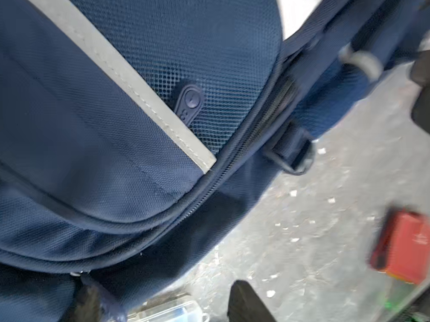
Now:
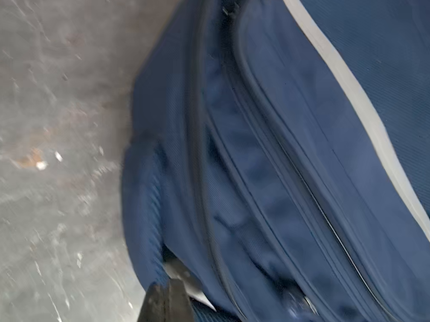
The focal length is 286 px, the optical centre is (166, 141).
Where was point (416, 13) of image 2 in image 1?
out of view
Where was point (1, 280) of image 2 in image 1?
out of view
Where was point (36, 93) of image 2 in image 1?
out of view
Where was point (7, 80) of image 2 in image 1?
out of view
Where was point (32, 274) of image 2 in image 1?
out of view
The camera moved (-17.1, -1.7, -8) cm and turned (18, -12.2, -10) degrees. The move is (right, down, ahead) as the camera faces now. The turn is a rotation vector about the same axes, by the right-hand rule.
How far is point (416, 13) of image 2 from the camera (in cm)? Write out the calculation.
Match in image 1: out of view, so can't triangulate
Depth: about 22.6 cm
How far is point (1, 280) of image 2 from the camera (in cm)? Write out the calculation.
Match in image 1: out of view, so can't triangulate
Depth: about 21.6 cm
